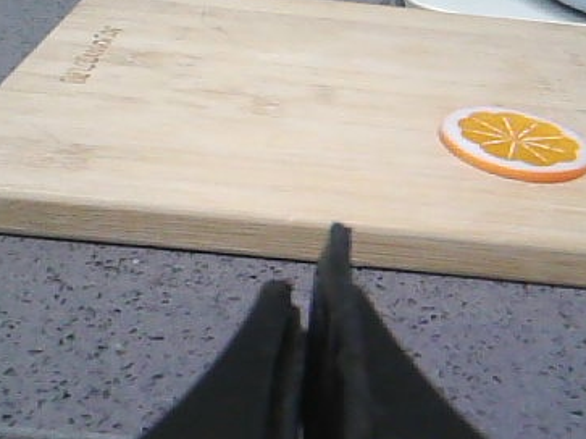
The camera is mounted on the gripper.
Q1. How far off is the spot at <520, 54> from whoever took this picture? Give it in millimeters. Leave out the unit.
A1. 401

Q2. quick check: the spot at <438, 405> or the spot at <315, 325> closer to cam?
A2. spot at <438, 405>

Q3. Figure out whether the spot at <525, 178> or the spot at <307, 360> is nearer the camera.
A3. spot at <307, 360>

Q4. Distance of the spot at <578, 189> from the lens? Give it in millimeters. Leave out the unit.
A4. 282

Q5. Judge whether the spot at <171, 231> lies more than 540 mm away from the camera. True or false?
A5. False

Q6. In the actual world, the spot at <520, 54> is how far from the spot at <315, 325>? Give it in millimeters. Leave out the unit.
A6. 317

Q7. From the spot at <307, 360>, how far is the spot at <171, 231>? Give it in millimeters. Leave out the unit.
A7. 140

